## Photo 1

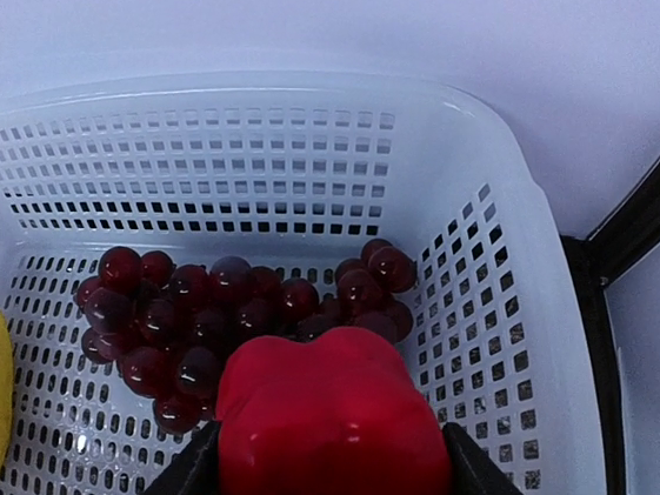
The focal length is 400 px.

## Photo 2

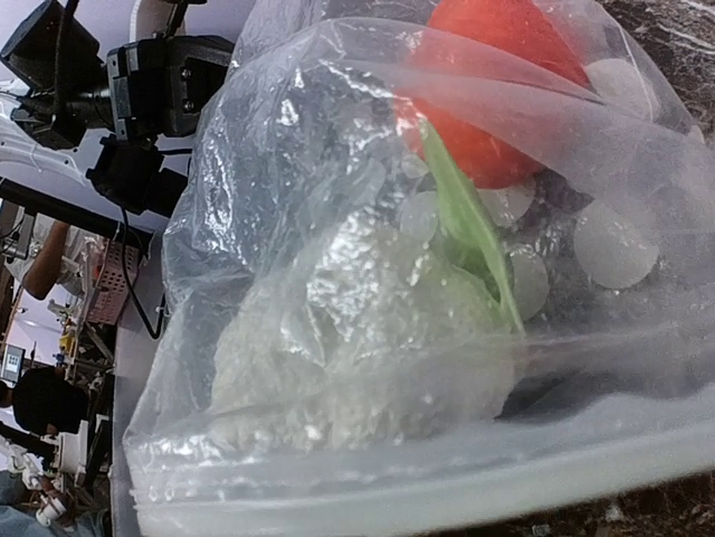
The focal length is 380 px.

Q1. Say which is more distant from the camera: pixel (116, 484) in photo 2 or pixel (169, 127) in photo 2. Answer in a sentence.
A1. Between pixel (116, 484) in photo 2 and pixel (169, 127) in photo 2, the one lying at greater depth is pixel (116, 484) in photo 2.

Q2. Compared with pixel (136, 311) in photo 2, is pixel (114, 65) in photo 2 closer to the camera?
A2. Yes.

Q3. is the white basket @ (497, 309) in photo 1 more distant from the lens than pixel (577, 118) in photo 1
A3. No.

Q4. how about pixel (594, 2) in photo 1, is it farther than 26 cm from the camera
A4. No.

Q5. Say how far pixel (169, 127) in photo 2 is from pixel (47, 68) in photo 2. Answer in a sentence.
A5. The distance from pixel (169, 127) in photo 2 to pixel (47, 68) in photo 2 is 11.4 cm.

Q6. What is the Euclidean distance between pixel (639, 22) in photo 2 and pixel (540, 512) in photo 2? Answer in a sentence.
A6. A string stretched from pixel (639, 22) in photo 2 to pixel (540, 512) in photo 2 would measure 19.5 cm.

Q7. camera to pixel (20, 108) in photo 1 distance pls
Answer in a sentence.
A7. Pixel (20, 108) in photo 1 has a depth from the camera of 16.9 cm.

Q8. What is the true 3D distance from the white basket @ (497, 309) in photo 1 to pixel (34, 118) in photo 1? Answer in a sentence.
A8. Between the white basket @ (497, 309) in photo 1 and pixel (34, 118) in photo 1, the distance is 24.8 cm.

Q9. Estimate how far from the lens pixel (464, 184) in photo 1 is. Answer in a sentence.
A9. The range from the camera to pixel (464, 184) in photo 1 is 17.6 cm.

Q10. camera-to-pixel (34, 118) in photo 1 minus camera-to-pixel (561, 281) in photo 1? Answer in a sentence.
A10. Along the depth axis, pixel (34, 118) in photo 1 lies beyond pixel (561, 281) in photo 1 by 5.1 cm.

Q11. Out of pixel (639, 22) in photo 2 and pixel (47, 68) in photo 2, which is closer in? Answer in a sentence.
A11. Between pixel (47, 68) in photo 2 and pixel (639, 22) in photo 2, the nearer to the camera turns out to be pixel (639, 22) in photo 2.

